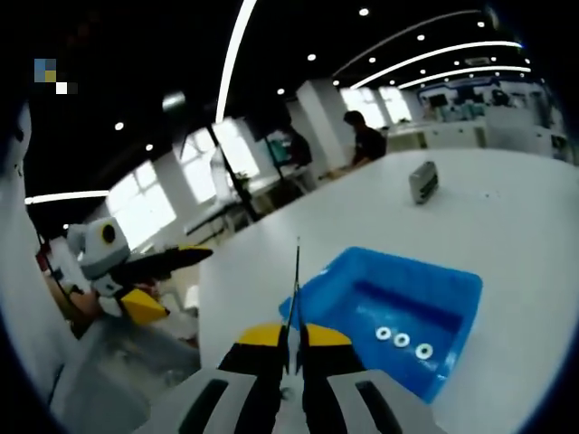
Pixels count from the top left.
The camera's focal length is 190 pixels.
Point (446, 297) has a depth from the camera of 0.132m.
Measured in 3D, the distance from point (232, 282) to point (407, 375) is 0.366m.
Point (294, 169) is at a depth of 2.132m.
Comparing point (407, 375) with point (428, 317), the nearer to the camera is point (407, 375).
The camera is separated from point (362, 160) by 1.902m.
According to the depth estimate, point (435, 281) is 0.141m from the camera.
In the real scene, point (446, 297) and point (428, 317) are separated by 0.029m, point to point.
